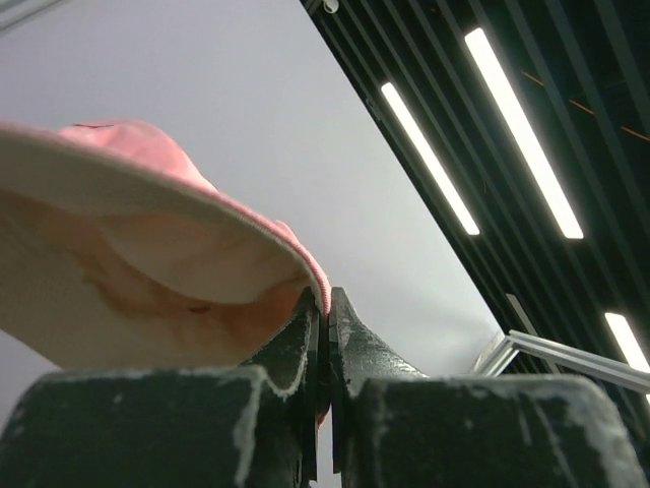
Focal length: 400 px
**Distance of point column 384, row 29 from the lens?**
Looks like 229.6 cm.

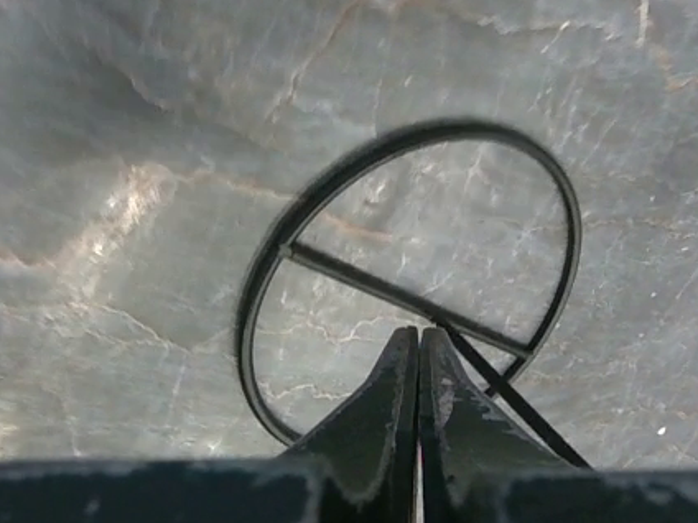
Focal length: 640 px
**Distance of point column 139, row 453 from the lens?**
Looks like 21.7 cm.

